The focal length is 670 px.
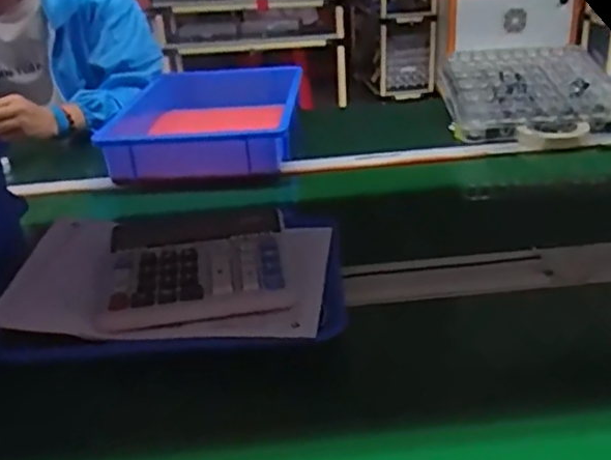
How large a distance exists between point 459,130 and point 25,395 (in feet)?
2.354

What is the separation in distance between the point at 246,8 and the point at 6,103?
67.13 inches

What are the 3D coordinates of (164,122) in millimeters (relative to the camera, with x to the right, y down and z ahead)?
(-251, -190, 1198)

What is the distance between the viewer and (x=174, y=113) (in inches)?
47.67

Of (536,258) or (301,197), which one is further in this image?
(301,197)

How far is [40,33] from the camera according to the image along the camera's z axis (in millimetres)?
1286

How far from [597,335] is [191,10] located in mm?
1945

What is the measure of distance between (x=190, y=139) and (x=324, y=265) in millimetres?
356

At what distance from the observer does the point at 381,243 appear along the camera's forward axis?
1084 mm

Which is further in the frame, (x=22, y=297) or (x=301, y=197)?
(x=301, y=197)

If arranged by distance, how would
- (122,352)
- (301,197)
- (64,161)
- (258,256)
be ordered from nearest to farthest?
(122,352)
(258,256)
(301,197)
(64,161)

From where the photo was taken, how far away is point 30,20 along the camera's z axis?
4.089 feet

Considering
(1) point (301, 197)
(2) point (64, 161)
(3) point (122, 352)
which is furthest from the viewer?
(2) point (64, 161)

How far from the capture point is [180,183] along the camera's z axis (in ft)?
3.199

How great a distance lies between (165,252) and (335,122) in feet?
3.883

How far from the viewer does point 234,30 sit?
8.674 feet

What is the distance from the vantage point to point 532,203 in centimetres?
107.4

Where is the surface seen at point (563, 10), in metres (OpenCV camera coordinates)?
(1.028, -0.871, 2.670)

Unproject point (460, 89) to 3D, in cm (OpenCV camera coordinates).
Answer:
(24.9, -22.6, 108.2)

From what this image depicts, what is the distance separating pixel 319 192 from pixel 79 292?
436 mm

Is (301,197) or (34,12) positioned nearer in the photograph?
(301,197)

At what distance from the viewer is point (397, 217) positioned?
106.8 centimetres

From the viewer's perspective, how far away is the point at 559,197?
106.6cm
